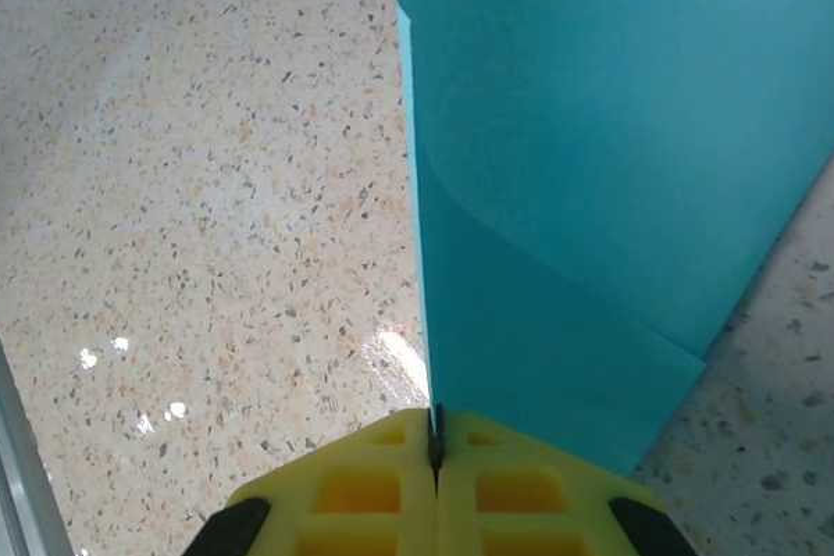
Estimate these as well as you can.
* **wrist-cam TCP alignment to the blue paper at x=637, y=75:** 4.2 centimeters to the right and 5.2 centimeters up.
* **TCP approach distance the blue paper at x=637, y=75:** 5.0 centimeters.
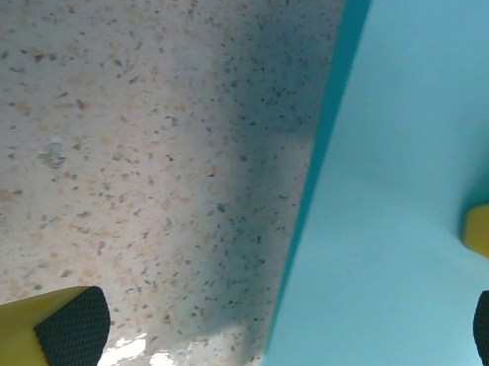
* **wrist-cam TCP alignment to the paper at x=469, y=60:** 6.2 centimeters to the right and 4.5 centimeters up.
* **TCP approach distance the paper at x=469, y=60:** 6.9 centimeters.
